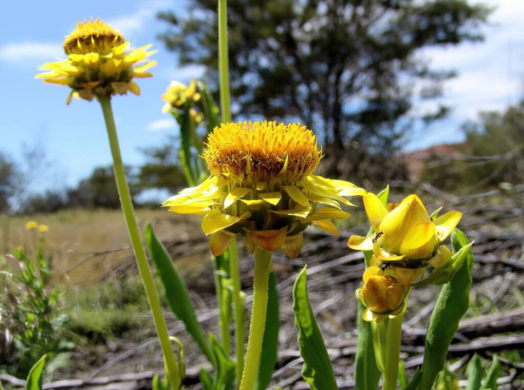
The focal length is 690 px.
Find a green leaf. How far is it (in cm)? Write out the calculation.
Location: (176, 290)
Edges: (146, 228), (214, 364)
Span in pixels = √((214 - 146)² + (364 - 228)²) = 152 px
Actual span ≈ 3.9 cm
Distance = focal length · actual span / span in pixels = 690 · 3.9 / 152 = 17.7 cm
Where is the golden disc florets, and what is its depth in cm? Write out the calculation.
Location: (263, 151)
Edges: (205, 149), (321, 152)
Span in pixels = √((321 - 205)² + (152 - 149)²) = 116 px
Actual span ≈ 2.1 cm
Distance = focal length · actual span / span in pixels = 690 · 2.1 / 116 = 12.5 cm
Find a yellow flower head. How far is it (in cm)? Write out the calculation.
Location: (263, 189)
Edges: (169, 198), (364, 192)
Span in pixels = √((364 - 169)² + (198 - 192)²) = 195 px
Actual span ≈ 3.6 cm
Distance = focal length · actual span / span in pixels = 690 · 3.6 / 195 = 12.7 cm
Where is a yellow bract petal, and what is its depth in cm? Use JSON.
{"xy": [219, 220], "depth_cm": 12.4}
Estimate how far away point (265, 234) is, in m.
0.122
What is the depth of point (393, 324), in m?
0.140
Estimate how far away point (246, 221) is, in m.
0.125
